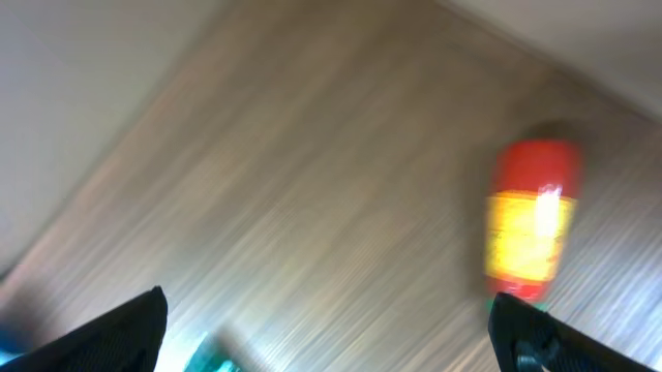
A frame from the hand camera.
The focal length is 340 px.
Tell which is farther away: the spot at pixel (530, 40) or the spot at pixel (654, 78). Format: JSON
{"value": "spot at pixel (530, 40)"}
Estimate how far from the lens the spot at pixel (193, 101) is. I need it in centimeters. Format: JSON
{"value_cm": 43.1}
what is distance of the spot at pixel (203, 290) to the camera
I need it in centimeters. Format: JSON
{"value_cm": 38.7}
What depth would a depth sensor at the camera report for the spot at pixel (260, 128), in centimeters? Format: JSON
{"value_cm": 40.3}
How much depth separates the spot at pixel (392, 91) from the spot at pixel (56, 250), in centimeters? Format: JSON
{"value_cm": 7.1}
